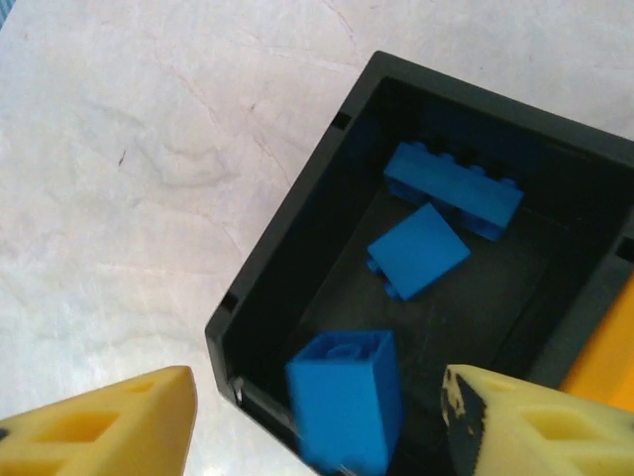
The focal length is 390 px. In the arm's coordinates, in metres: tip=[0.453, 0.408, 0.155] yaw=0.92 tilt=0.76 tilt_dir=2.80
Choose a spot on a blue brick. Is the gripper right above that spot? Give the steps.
Blue brick: pixel (421, 248)
Spot straight below the gripper: (354, 371)
Error right in the picture ≈ 0.026 m
Error up in the picture ≈ 0.052 m
Picture right, in the arm's axes = (cos(yaw), sin(yaw)) = (cos(0.92), sin(0.92)) = (0.606, 0.796)
Picture up, in the arm's axes = (-sin(yaw), cos(yaw)) = (-0.796, 0.606)
Move = error right × picture right + error up × picture up = 0.026 × (0.606, 0.796) + 0.052 × (-0.796, 0.606) = (-0.026, 0.052) m
New position = tip + move = (0.453, 0.408) + (-0.026, 0.052) = (0.427, 0.460) m
Length of the move = √((-0.026)² + 0.052²) = 0.058 m
Lined up (within 0.02 m)? 0.058 ≥ 0.02, so no
